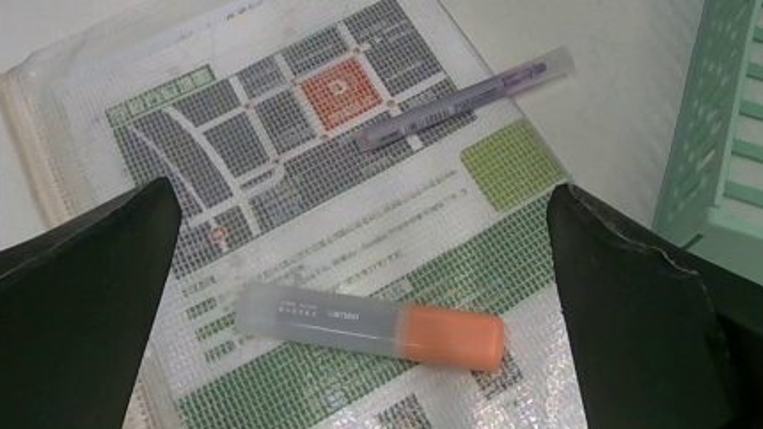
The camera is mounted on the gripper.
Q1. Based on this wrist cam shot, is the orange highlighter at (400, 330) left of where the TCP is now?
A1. no

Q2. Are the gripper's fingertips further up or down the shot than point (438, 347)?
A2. up

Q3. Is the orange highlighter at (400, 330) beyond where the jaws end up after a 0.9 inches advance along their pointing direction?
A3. yes

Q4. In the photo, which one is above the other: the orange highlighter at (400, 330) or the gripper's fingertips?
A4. the gripper's fingertips

